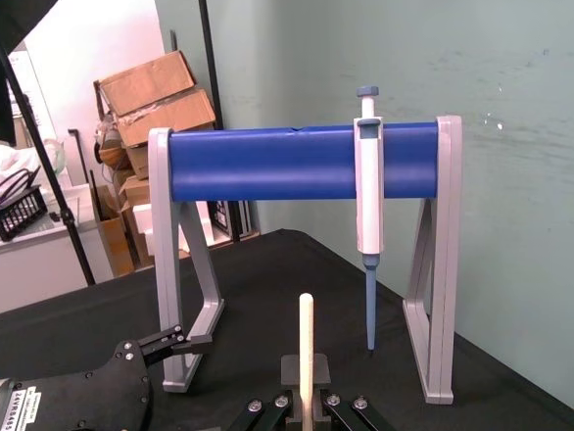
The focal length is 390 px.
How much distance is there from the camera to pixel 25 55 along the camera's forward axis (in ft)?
6.71

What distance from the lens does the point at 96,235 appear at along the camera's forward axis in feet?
3.66

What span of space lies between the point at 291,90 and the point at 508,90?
0.69m

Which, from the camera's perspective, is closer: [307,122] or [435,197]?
[435,197]

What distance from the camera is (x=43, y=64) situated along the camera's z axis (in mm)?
2090

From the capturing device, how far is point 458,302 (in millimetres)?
831

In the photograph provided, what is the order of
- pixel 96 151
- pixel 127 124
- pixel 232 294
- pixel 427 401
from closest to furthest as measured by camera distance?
1. pixel 427 401
2. pixel 232 294
3. pixel 127 124
4. pixel 96 151

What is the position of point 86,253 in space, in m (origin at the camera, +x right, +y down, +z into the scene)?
(-0.587, 0.111, 1.114)

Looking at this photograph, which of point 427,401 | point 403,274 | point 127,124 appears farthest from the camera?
point 127,124

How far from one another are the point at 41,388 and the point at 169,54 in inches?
60.78

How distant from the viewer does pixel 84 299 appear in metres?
0.61

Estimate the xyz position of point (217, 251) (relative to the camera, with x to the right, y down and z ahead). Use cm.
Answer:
(-13.1, 6.8, 73.1)

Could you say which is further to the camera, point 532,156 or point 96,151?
point 96,151

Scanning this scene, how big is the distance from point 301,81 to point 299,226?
0.51 m

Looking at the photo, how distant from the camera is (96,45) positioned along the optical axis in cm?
217.1

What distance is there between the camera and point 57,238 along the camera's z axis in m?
1.05

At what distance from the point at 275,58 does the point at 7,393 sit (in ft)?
3.80

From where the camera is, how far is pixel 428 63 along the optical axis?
0.74 metres

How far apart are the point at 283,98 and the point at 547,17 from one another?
79.6 centimetres

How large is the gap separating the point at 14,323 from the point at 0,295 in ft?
1.98

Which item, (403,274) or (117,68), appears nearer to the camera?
(403,274)

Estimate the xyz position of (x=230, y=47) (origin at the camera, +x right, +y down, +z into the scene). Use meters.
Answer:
(-0.218, -0.650, 1.501)

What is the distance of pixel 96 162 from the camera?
2.35m
